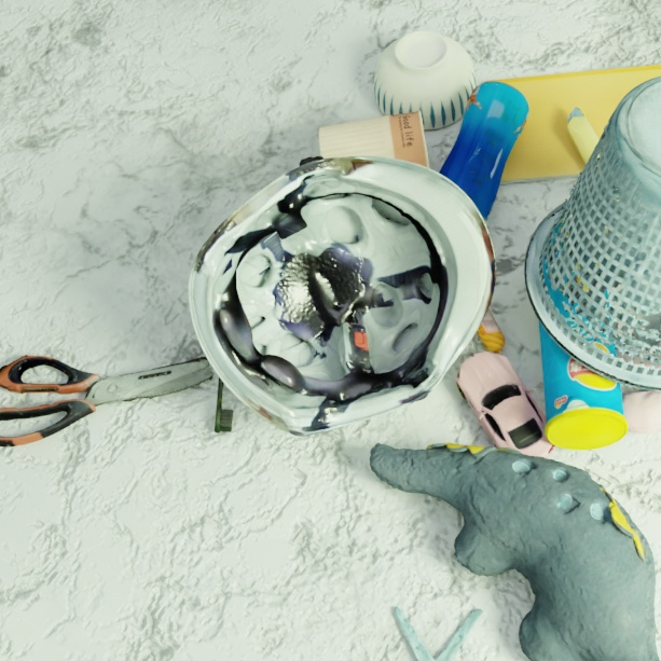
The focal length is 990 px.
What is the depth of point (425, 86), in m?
1.055
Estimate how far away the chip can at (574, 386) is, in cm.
90.3
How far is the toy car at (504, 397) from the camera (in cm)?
89.4
